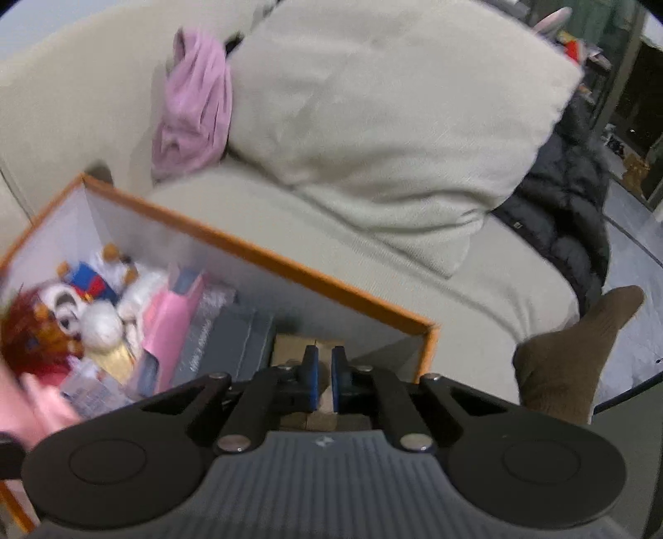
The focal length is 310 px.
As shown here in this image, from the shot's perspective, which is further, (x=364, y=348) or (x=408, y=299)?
(x=408, y=299)

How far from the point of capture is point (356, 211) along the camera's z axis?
1.026 feet

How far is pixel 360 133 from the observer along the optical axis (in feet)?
0.947

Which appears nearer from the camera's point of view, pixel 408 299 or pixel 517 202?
pixel 408 299

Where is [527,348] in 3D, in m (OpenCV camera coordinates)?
(0.214, 0.072, 0.273)

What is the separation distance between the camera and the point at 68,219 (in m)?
0.198

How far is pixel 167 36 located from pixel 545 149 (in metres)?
0.585

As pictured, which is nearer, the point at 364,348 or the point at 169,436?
the point at 169,436

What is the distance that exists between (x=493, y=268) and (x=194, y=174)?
0.385 m

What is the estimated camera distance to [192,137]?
337 millimetres

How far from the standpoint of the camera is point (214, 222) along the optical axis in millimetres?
324

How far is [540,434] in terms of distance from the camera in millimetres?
48

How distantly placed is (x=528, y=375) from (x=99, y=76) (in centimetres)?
63.0

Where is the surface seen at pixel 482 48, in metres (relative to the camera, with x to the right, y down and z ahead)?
(0.190, -0.279, 0.261)

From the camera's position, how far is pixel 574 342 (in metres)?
0.243

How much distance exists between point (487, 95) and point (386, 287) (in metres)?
0.242

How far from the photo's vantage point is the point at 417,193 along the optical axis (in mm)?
285
